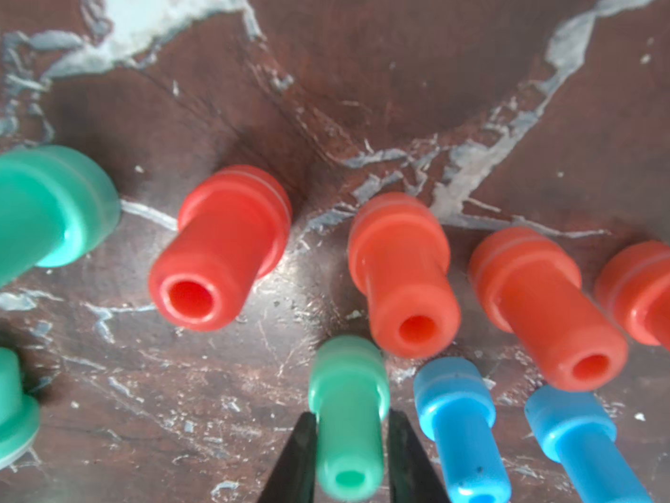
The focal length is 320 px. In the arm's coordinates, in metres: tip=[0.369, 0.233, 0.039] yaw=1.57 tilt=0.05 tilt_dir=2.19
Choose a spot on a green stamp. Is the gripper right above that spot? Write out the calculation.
Green stamp: pixel (350, 424)
Where the gripper would land: (353, 427)
Gap right in the image ≈ -0.001 m
Gap up in the image ≈ 0.008 m
Image right, in the arm's axes = (cos(yaw), sin(yaw)) = (cos(1.57), sin(1.57)) = (0.001, 1.000)
Image up, in the arm's axes = (-sin(yaw), cos(yaw)) = (-1.000, 0.001)
Move = gap right × image right + gap up × image up = -0.001 × (0.001, 1.000) + 0.008 × (-1.000, 0.001) = (-0.008, -0.001) m
New position = tip + move = (0.369, 0.233) + (-0.008, -0.001) = (0.361, 0.232) m
Distance to move = √((-0.008)² + (-0.001)²) = 0.008 m
Lined up (within 0.02 m)? 0.008 < 0.02, so yes
